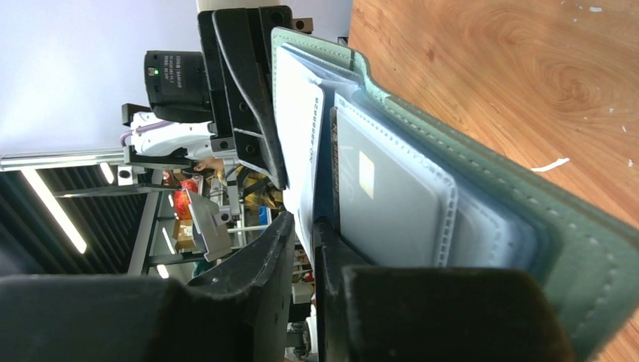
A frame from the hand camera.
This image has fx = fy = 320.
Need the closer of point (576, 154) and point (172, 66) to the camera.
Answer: point (576, 154)
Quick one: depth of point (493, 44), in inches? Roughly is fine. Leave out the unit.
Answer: 11
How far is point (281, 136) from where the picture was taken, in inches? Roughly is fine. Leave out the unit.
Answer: 7
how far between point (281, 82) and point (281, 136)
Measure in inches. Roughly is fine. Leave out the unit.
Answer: 1
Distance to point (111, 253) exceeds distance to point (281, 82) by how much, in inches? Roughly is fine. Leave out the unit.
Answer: 148
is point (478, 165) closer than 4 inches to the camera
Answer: yep
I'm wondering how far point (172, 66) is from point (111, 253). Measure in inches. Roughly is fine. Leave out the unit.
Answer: 176
